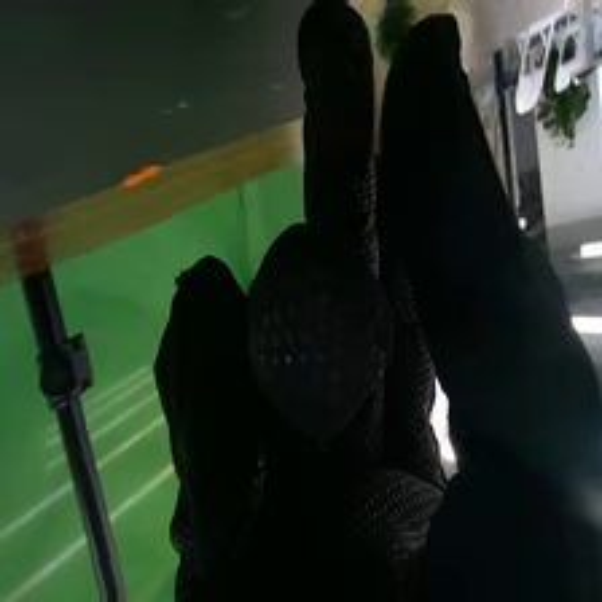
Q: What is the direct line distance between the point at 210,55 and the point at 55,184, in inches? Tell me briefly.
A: roughly 3.7 inches
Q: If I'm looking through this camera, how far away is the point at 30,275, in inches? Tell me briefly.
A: Depth: 10.4 inches.
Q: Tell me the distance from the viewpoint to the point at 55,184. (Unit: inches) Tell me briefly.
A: Roughly 5.8 inches.
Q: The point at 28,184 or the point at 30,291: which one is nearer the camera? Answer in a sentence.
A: The point at 28,184 is closest.
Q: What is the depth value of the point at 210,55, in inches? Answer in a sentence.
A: The point at 210,55 sits about 4.6 inches away.
